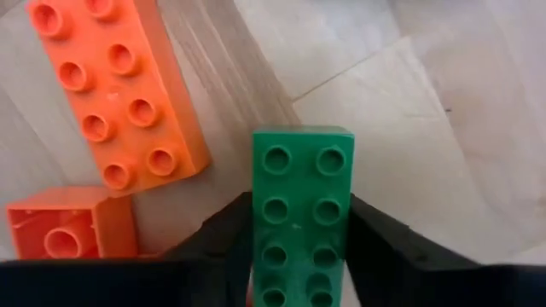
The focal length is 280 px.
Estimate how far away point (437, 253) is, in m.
0.062
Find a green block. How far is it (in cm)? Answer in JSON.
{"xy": [302, 153], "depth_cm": 8.1}
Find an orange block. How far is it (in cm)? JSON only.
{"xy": [103, 35], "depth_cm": 7.9}
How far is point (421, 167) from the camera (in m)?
0.095
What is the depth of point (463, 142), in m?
0.093
